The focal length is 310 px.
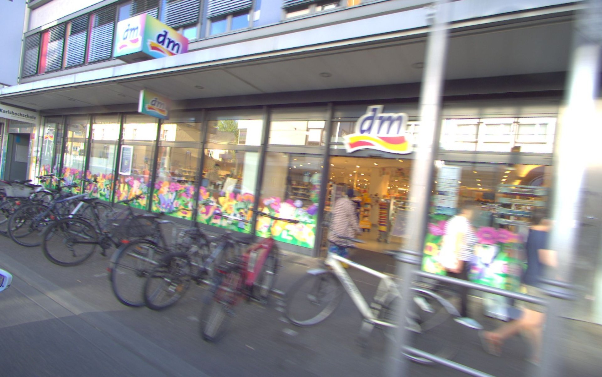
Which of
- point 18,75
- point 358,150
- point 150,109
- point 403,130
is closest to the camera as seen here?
point 403,130

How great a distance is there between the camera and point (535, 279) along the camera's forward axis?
9.98 feet

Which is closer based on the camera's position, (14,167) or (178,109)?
(178,109)

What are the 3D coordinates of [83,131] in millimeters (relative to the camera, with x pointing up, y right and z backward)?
(2866, -9945, -14035)

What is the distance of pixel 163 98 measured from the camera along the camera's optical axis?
836 cm

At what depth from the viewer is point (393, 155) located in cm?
578

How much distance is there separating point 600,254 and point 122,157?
12225mm

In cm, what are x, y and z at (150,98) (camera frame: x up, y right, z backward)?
(247, -395, -807)

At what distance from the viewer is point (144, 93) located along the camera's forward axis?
7.91 meters

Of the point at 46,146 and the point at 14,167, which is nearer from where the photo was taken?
the point at 46,146

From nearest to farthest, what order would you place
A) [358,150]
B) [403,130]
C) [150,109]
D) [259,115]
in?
1. [403,130]
2. [358,150]
3. [259,115]
4. [150,109]

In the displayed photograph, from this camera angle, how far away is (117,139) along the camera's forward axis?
34.6 feet

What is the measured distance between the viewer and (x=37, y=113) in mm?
13872

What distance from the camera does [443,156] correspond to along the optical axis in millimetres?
5290

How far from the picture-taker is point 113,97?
950cm

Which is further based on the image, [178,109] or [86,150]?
[86,150]

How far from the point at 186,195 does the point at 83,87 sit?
13.7ft

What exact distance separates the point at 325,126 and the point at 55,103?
1083 cm

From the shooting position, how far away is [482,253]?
5.02 metres

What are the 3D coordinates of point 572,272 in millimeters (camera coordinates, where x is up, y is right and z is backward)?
(-426, 1576, -1804)

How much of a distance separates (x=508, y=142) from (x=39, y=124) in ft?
59.3

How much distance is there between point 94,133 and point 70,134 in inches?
38.5

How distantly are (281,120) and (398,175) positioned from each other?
253 inches
